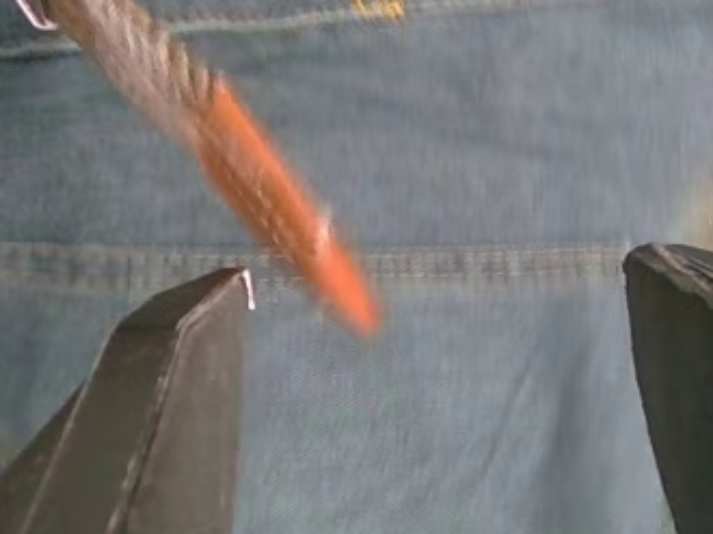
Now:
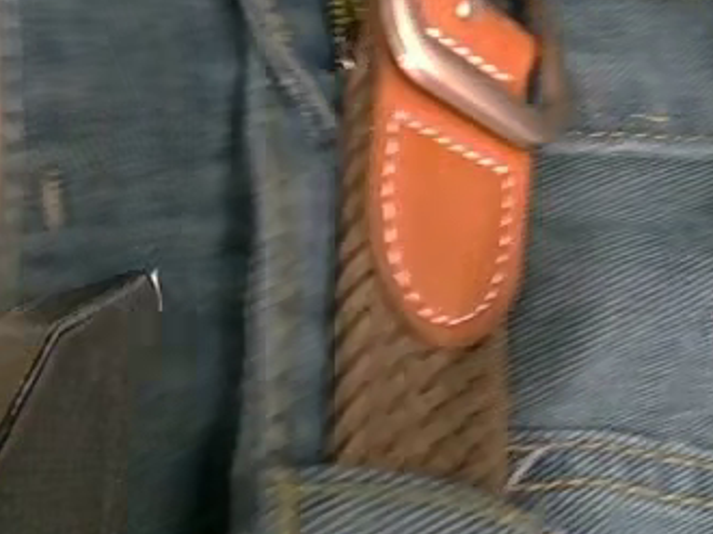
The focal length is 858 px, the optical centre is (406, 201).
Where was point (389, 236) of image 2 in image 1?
out of view
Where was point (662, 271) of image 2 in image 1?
[73, 128]
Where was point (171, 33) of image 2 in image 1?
out of view
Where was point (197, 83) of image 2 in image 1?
out of view
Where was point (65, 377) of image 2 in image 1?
on the gripper
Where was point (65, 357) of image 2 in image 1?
on the gripper
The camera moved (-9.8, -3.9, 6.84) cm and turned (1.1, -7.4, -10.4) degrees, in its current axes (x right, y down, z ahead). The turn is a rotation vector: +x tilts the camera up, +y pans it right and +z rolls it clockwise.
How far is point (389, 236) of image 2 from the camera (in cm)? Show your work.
Match in image 1: out of view, so can't triangulate
Depth by eye ≈ 11.8 cm
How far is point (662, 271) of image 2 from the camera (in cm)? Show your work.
Match in image 1: (73, 128)
Lens distortion: small
Without the rotation = (73, 128) rotated by (-1.1, 7.4, 10.4) degrees = (211, 100)
Disparity in x = 211 - 662 = -451 px
Pixels from centre = 211 - 406 = -195 px
Depth = (focal length · move right - pixels from centre · move ahead) / disparity = (858 · (-9.8) - (-195) · 6.84) / (-451) = (-8408.4 - (-1333.8)) / (-451) = -7074.6 / (-451) = 15.7 cm
